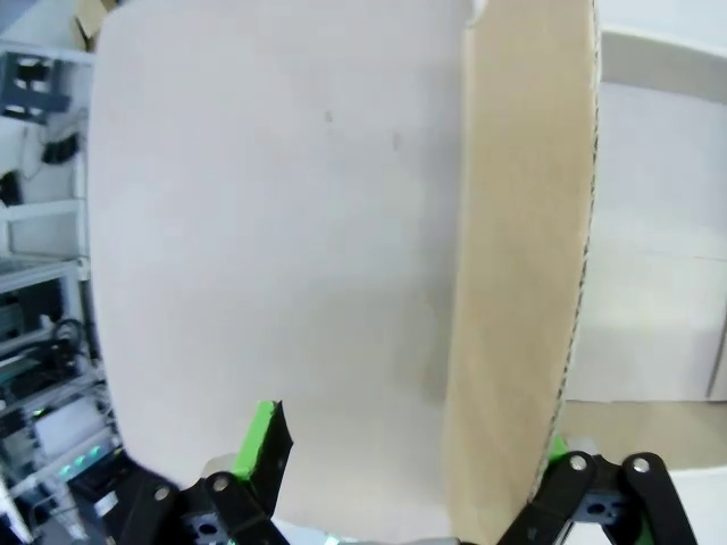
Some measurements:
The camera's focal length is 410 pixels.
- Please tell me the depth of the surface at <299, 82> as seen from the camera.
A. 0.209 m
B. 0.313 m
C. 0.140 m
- B
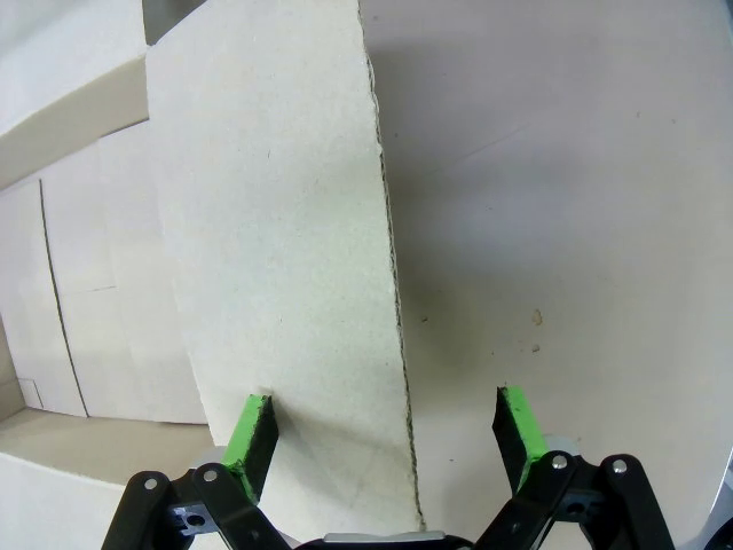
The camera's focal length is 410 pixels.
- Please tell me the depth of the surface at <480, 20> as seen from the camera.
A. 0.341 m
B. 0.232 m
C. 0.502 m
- B
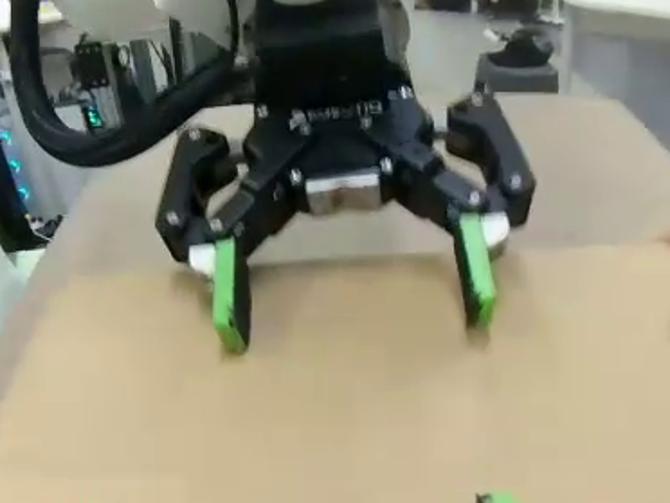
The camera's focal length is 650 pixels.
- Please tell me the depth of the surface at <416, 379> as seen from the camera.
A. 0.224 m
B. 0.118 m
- A
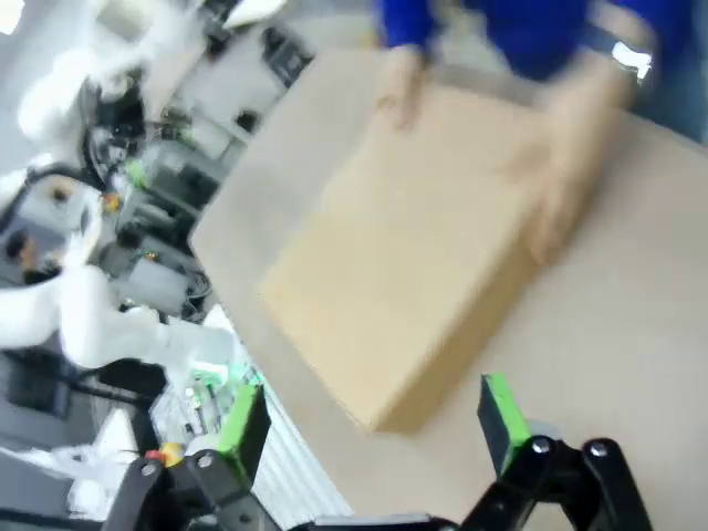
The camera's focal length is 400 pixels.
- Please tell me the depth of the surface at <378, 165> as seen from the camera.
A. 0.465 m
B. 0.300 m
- A
